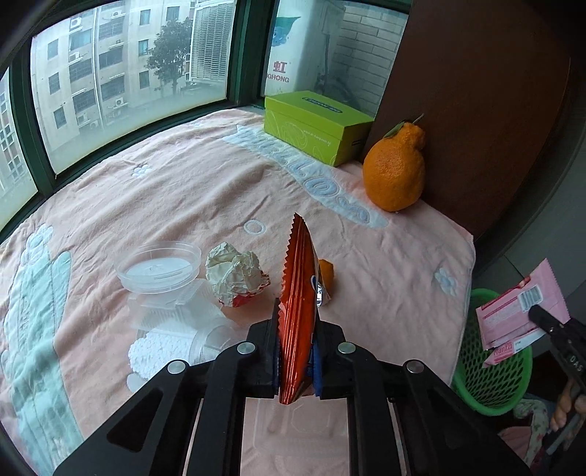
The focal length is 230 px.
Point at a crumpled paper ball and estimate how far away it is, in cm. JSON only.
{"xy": [236, 274], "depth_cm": 17.5}
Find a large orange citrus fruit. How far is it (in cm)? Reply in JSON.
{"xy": [396, 172], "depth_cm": 28.9}
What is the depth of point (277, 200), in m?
0.323
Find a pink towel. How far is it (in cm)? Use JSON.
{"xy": [205, 189], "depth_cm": 31.6}
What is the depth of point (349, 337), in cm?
21.1
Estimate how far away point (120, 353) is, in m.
0.159
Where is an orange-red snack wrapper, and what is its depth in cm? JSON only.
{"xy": [298, 293], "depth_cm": 8.9}
